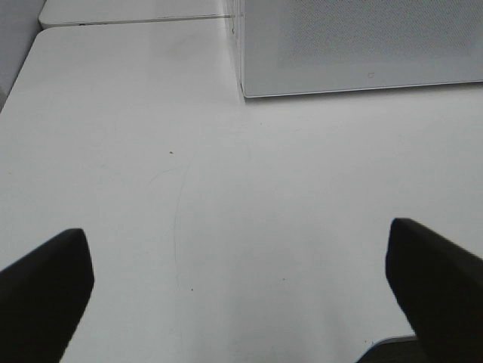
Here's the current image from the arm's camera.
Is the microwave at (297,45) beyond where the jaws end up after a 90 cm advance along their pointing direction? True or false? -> false
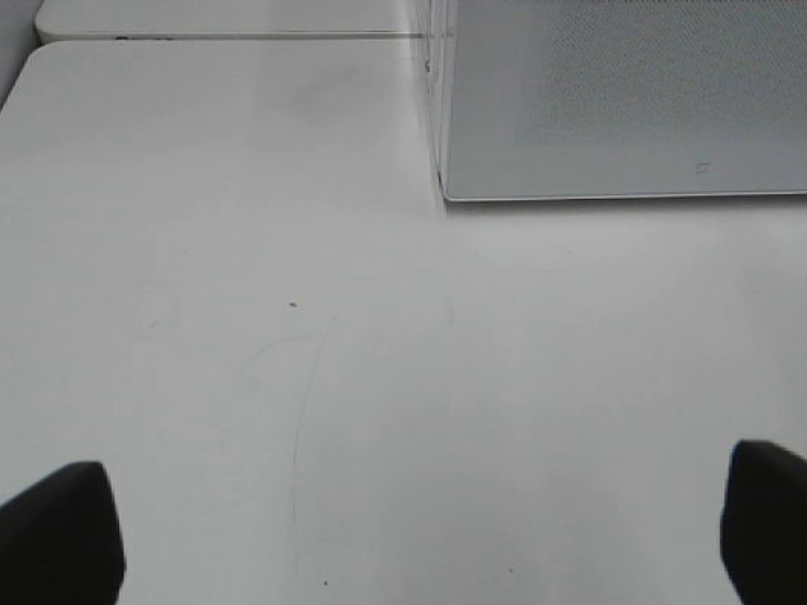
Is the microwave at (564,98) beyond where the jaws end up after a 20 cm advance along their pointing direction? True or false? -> true
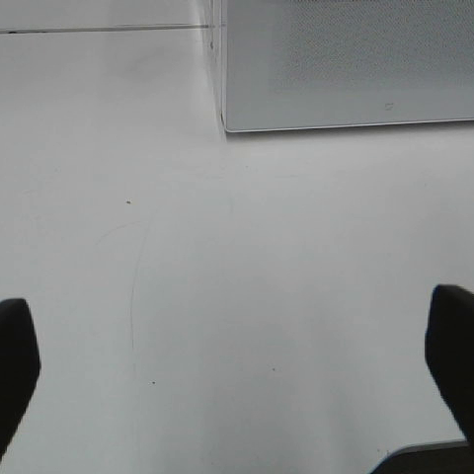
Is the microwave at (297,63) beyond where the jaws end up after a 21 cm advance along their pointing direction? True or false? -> true
